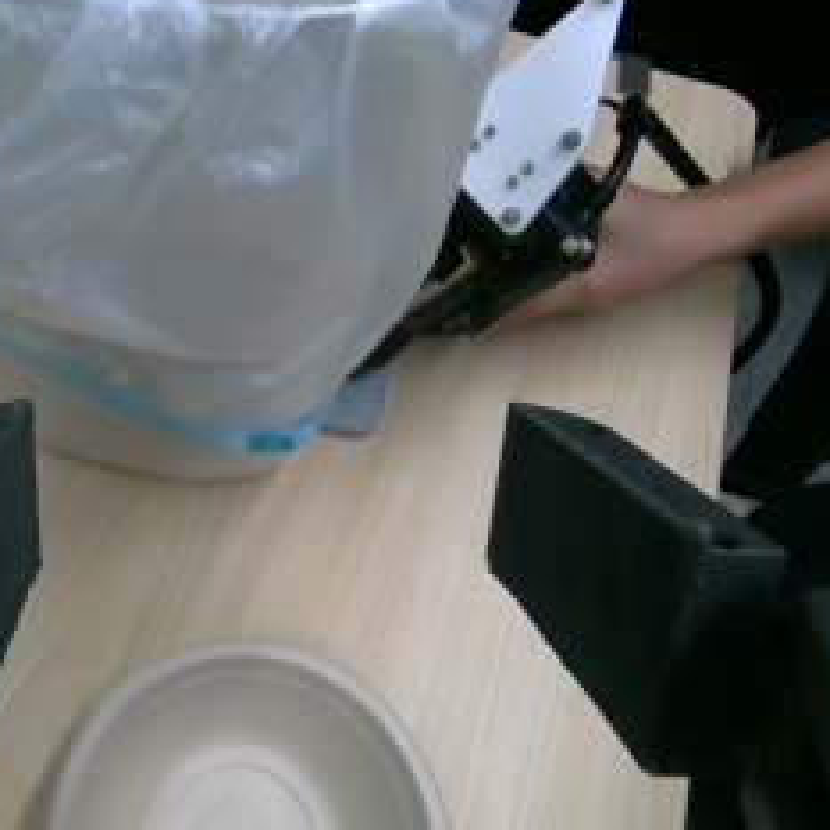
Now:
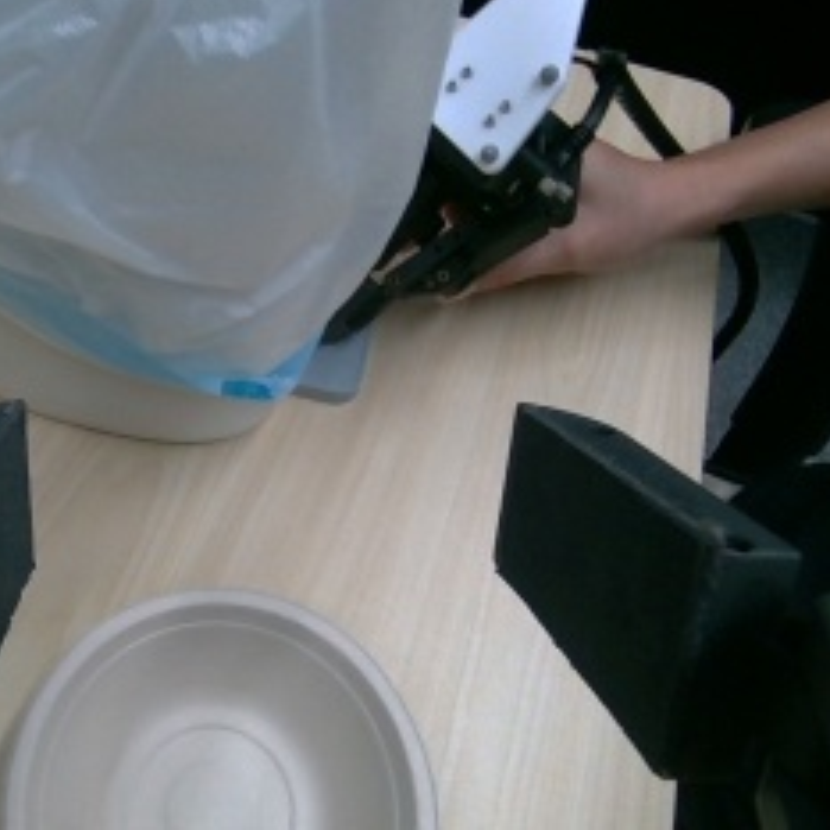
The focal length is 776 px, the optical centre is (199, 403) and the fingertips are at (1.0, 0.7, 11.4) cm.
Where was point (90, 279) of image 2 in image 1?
[120, 358]
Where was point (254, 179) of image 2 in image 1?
[279, 277]
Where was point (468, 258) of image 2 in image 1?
[488, 302]
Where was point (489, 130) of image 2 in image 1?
[512, 191]
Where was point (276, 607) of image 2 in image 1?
[295, 658]
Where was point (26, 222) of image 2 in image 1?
[61, 322]
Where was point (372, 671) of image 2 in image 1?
[386, 716]
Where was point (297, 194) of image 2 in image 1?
[321, 284]
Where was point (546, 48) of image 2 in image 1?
[570, 109]
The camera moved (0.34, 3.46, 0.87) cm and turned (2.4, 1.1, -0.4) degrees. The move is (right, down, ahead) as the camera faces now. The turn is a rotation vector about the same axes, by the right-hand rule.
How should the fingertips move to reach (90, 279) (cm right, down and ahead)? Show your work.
Same point in image 1: (120, 358)
Lens distortion: small
Corrected for the turn = (120, 358) rotated by (-2.4, -1.1, 0.4) degrees = (105, 390)
Disparity in y = 390 − 279 = 111 px
Pixels from centre = 390 − 403 = -13 px
Depth = (focal length × move down − pixels from centre × move ahead) / disparity = (776 × 3.46 − (-13) × 0.87) / 111 = (2684.96 − (-11.31)) / 111 = 2696.27 / 111 = 24.3 cm
Right of the camera = (x − centre x) × depth / focal length = (90 − 199) × 24.3 / 776 = -3.4 cm
Down from the camera = (y − centre y) × depth / focal length = (279 − 403) × 24.3 / 776 = -3.9 cm
Offset = (right, down, depth) − fingertips = (-3.4, -3.9, 24.3) − (1.0, 0.7, 11.4) = (-4.4, -4.6, 12.9) cm
Between the fingers? no
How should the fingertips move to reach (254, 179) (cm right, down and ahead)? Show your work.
Same point in image 1: (279, 277)
Lens distortion: small
Corrected for the turn = (279, 277) rotated by (-2.4, -1.1, 0.4) degrees = (264, 311)
Disparity in y = 311 − 179 = 132 px
Pixels from centre = 311 − 403 = -92 px
Depth = (focal length × move down − pixels from centre × move ahead) / disparity = (776 × 3.46 − (-92) × 0.87) / 132 = (2684.96 − (-80.04)) / 132 = 2765 / 132 = 20.9 cm
Right of the camera = (x − centre x) × depth / focal length = (254 − 199) × 20.9 / 776 = 1.5 cm
Down from the camera = (y − centre y) × depth / focal length = (179 − 403) × 20.9 / 776 = -6.0 cm
Offset = (right, down, depth) − fingertips = (1.5, -6.0, 20.9) − (1.0, 0.7, 11.4) = (0.5, -6.7, 9.5) cm
Between the fingers? no
